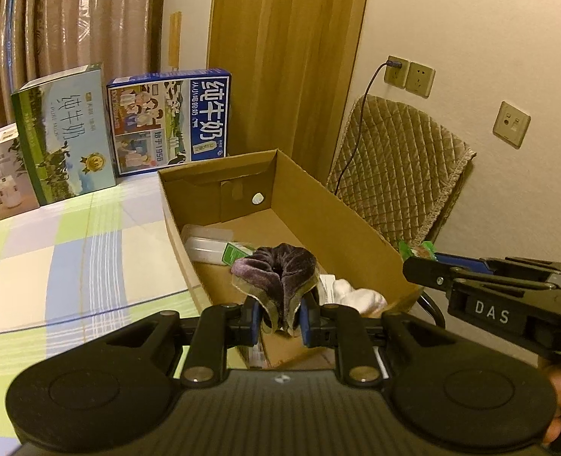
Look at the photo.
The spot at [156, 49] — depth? 1093 mm.
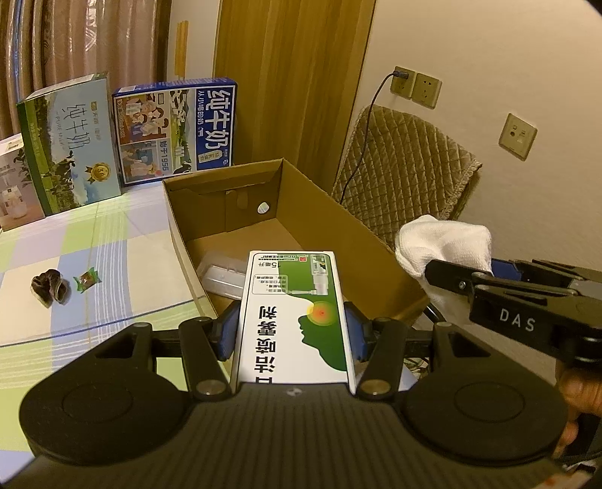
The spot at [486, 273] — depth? 142 mm.
